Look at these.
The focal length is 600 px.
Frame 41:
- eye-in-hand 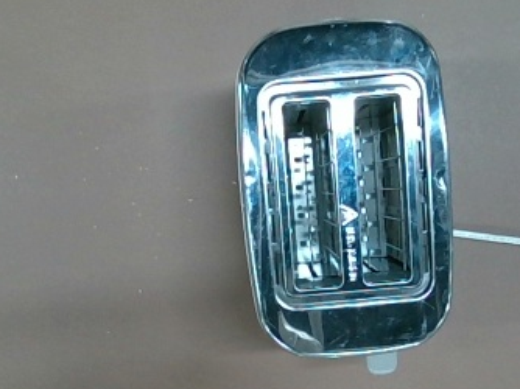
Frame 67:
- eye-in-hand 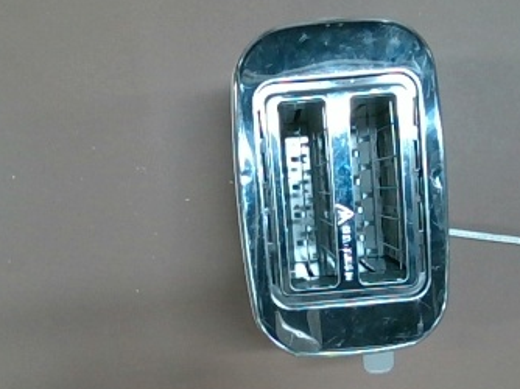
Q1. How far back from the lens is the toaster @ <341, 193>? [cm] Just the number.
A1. 44.7

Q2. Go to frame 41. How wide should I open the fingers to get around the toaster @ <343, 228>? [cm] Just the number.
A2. 15.3

